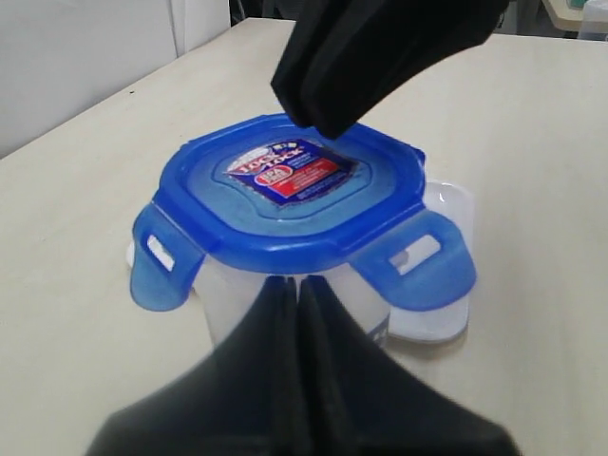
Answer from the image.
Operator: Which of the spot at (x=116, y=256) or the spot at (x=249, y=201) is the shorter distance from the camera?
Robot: the spot at (x=249, y=201)
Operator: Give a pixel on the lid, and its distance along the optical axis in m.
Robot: (x=223, y=204), 0.146 meters
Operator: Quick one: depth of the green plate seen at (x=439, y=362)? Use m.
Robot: not in this picture
